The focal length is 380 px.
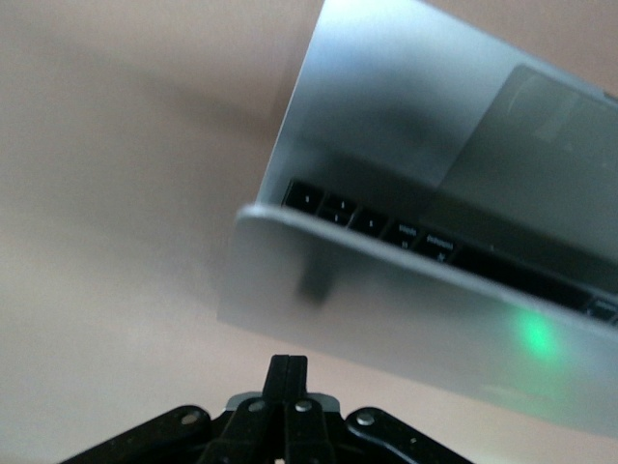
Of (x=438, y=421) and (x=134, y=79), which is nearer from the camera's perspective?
(x=134, y=79)

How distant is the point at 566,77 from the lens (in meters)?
0.16

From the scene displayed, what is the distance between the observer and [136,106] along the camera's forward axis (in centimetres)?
18.4

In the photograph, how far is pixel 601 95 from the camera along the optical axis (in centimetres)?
16.6

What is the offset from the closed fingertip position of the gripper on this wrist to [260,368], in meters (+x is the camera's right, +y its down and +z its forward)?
(-0.030, 0.041, 0.126)

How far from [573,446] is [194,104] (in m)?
0.40

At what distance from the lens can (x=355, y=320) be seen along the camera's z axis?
0.817ft

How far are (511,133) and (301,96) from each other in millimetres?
100

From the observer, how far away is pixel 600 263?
8.35 inches

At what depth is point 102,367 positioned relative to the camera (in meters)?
0.30

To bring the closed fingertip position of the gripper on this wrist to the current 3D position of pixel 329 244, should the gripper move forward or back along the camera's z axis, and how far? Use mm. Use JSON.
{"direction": "forward", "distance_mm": 52}

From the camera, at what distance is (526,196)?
0.19 meters

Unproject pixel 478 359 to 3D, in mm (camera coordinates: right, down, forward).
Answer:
(118, 87, 263)

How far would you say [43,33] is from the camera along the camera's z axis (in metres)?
0.17

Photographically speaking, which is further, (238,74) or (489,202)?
(489,202)

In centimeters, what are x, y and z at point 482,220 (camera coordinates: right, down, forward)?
(9.2, -0.8, 20.2)

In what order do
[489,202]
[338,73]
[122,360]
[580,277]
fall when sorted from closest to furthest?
[338,73], [489,202], [580,277], [122,360]

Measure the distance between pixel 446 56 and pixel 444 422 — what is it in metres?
0.28

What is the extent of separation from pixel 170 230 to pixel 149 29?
0.351 ft

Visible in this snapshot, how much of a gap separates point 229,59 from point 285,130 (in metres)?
0.04

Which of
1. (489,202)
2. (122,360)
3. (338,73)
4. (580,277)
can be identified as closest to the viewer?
(338,73)

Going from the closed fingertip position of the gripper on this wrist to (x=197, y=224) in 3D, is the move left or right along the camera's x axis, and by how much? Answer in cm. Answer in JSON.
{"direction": "left", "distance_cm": 5.7}

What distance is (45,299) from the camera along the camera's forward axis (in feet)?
0.86

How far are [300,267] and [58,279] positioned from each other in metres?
0.17

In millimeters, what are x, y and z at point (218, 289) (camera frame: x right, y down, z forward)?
(-62, 35, 248)

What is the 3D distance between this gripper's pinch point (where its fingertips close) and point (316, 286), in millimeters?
78
